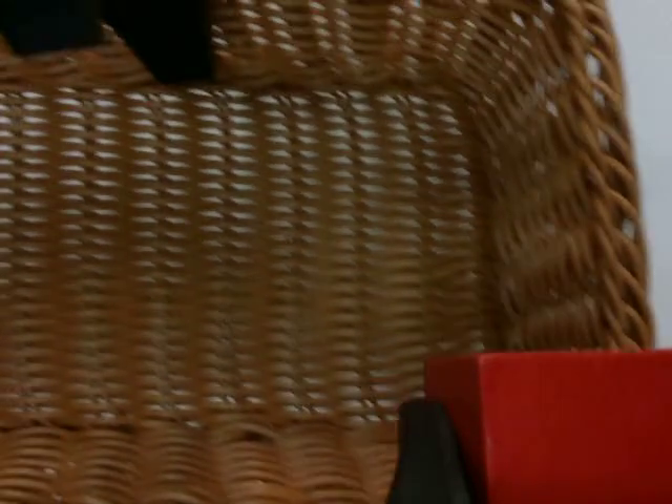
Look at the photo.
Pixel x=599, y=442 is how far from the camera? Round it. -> Along the camera's viewing axis, pixel x=599, y=442 is 0.10 metres out.
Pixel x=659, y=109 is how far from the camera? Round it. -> Along the camera's viewing axis, pixel x=659, y=109 is 0.32 metres out.
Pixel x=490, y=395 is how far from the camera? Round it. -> Along the camera's viewing axis, pixel x=490, y=395 is 0.10 metres out.
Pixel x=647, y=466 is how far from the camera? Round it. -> Along the camera's viewing axis, pixel x=647, y=466 is 0.10 metres out.
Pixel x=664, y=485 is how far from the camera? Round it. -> Along the camera's viewing axis, pixel x=664, y=485 is 0.10 metres out.
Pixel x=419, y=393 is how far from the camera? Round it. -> Along the camera's viewing axis, pixel x=419, y=393 is 0.26 metres out.
